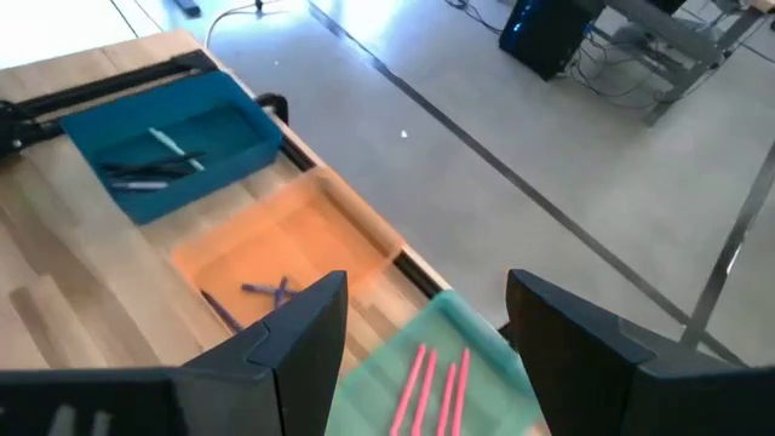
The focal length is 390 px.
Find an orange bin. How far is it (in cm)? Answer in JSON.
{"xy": [310, 231], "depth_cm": 61.8}
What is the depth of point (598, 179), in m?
2.239
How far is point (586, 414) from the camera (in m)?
0.071
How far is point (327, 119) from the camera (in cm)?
201.3
